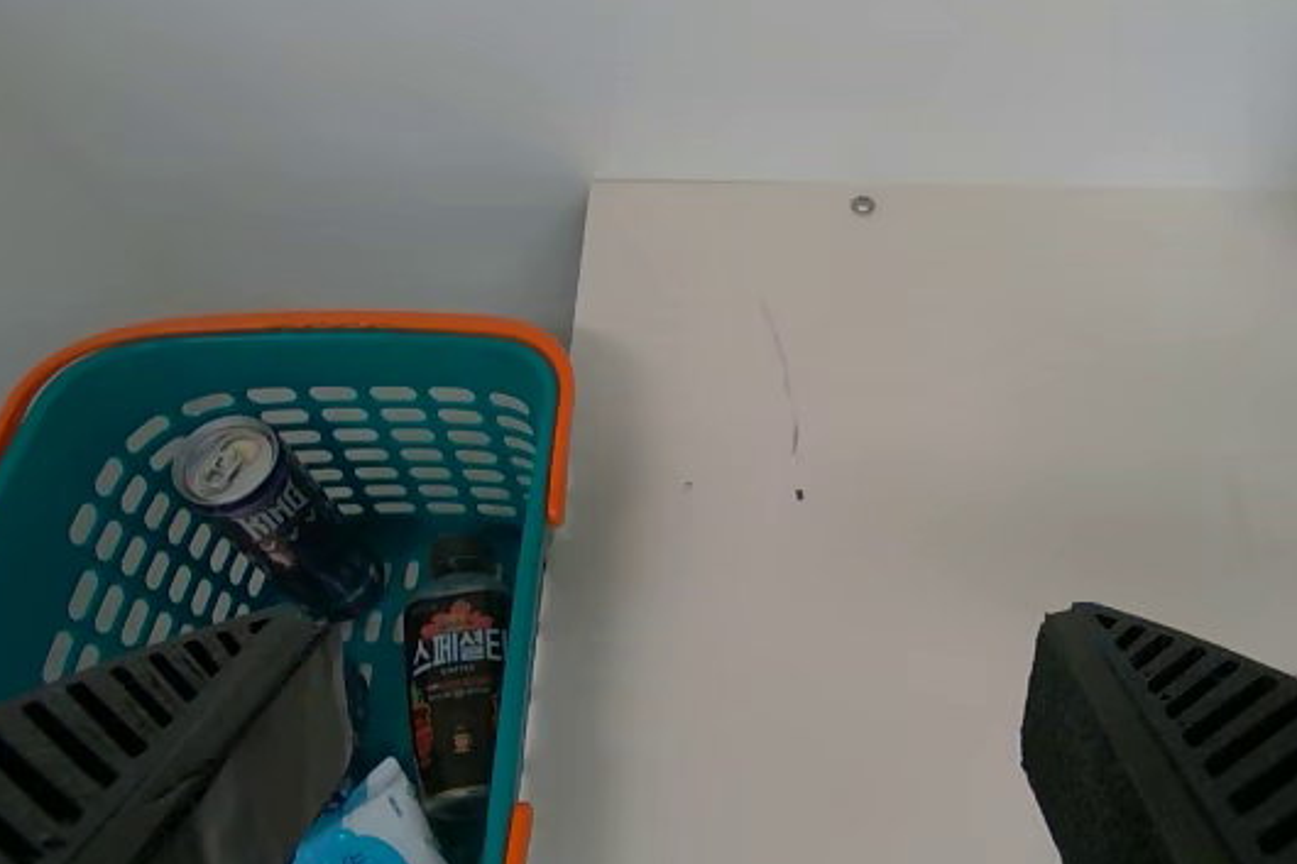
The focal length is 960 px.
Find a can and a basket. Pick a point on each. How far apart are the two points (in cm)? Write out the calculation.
Can: pixel (238, 476), depth ≈ 48.7 cm
Basket: pixel (427, 417), depth ≈ 54.5 cm
Offset across the image ≈ 8.7 cm
Depth offset = 54.5 - 48.7 = 5.8 cm
Straight-line distance = √(offset across the image² + depth offset²) = √(8.7² + 5.8²) = 10.5 cm
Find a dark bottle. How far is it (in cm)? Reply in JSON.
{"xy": [461, 613], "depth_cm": 54.2}
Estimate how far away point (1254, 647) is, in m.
0.464
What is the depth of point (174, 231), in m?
0.628
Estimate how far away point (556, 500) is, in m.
0.423
